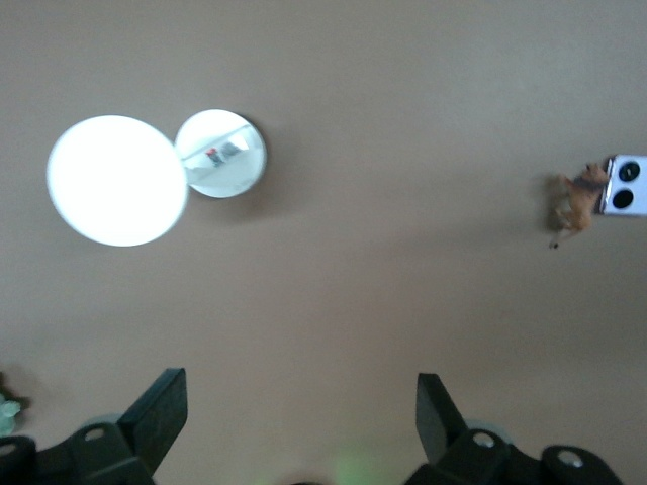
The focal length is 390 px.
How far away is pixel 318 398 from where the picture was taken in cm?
65.3

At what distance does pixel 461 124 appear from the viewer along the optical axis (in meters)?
0.560

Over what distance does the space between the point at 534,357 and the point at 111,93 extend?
762 millimetres

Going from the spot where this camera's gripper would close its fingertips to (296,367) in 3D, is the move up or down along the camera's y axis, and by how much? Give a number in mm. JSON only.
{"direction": "down", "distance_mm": 135}

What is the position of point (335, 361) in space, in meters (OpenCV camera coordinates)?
(0.014, 0.187, 0.638)

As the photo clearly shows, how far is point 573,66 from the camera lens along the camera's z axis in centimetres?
54.5

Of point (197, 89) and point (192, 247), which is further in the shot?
point (192, 247)

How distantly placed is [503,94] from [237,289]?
485 mm

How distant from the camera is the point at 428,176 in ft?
1.886

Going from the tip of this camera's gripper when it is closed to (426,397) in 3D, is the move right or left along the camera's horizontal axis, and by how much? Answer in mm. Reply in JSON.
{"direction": "right", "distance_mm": 45}

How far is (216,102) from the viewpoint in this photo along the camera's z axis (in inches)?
21.49

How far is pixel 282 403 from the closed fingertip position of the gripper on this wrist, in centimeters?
53.3

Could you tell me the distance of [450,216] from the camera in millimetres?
589

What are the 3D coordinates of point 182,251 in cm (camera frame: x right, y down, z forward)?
(-21.9, 0.6, 59.3)

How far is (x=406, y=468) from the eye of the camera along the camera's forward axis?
68.7cm

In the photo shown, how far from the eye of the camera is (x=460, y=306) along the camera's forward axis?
24.47 inches

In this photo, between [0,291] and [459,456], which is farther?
[0,291]

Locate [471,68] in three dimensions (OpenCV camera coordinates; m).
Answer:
(0.202, -0.249, 0.543)

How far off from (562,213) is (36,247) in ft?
2.593

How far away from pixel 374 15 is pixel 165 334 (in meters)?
0.565

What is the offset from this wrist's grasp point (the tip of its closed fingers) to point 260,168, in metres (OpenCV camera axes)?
(-0.082, -0.171, 0.380)

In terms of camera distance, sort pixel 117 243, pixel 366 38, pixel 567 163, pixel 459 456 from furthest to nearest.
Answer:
pixel 567 163
pixel 366 38
pixel 117 243
pixel 459 456

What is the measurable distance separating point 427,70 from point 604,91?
0.257 meters

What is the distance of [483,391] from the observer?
0.656m

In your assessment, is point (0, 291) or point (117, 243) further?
point (0, 291)

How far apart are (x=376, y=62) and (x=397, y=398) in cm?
52.6

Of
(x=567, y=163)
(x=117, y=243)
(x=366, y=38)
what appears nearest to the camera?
(x=117, y=243)
